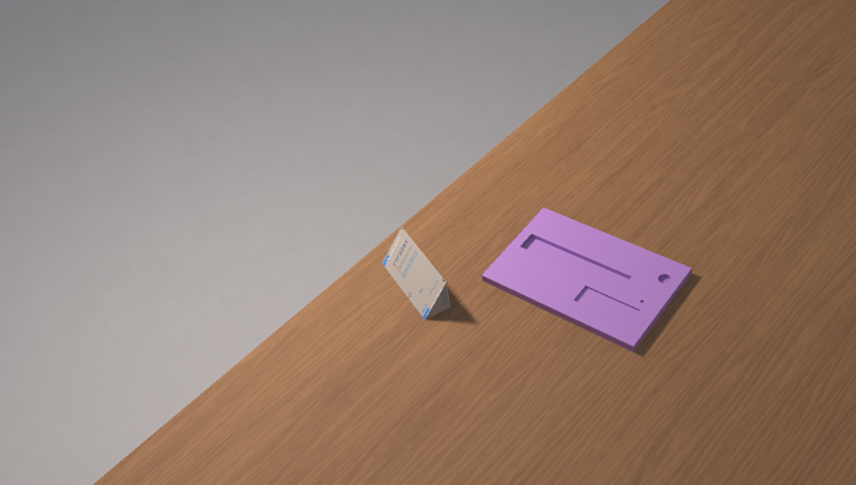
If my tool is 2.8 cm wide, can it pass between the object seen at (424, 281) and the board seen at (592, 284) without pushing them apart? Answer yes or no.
Yes.
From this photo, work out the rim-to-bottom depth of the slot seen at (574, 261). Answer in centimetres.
Approx. 0.7 cm.
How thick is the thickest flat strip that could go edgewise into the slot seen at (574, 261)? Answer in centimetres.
Approx. 2.8 cm.
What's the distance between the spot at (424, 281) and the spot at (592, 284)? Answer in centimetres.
Approx. 20.8 cm.
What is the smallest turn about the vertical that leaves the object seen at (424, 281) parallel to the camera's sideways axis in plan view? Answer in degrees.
Approx. 61°.
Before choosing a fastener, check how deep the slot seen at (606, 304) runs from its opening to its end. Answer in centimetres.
Approx. 0.4 cm.
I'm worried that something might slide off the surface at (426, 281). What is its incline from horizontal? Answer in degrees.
Approx. 51°.
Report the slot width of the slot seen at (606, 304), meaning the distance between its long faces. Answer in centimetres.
Approx. 2.8 cm.
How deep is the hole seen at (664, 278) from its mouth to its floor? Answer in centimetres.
Approx. 0.5 cm.
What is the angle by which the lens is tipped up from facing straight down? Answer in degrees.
Approx. 45°.
